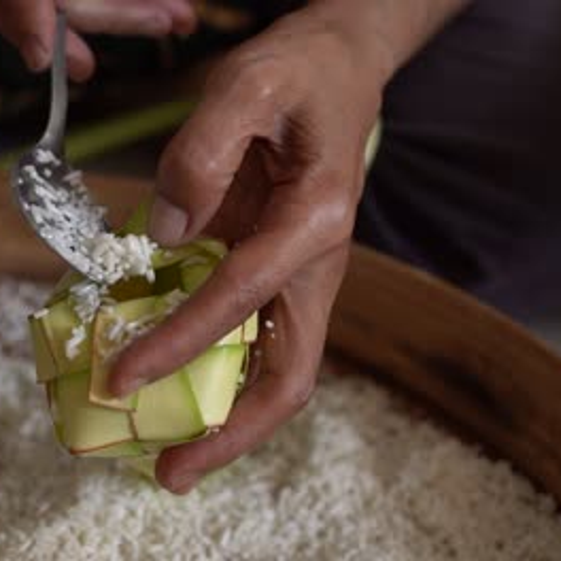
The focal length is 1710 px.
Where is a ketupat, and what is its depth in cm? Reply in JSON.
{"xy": [109, 332], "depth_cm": 53.6}
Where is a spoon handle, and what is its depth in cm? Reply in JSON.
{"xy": [58, 92], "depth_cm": 61.3}
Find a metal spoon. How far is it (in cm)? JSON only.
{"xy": [58, 179], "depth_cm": 59.4}
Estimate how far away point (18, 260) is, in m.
0.73
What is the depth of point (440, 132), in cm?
77.7
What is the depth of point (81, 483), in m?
0.61
